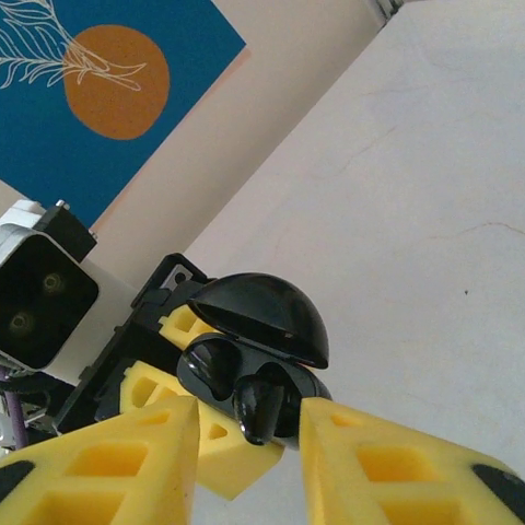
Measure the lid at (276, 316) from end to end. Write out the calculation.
True span ≈ 3.7 cm
Endpoints: (205, 284), (327, 339)
Span in the image = sqrt((327 - 205)^2 + (339 - 284)^2) = 134 px
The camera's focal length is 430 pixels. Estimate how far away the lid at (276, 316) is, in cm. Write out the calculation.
Distance from the camera = focal length * true span / span in the image = 430 * 3.7 / 134 = 11.9 cm
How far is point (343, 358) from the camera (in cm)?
40.0
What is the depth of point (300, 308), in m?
0.113
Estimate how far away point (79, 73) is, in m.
0.621
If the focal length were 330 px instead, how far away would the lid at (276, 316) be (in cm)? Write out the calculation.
Distance from the camera = focal length * true span / span in the image = 330 * 3.7 / 134 = 9.1 cm
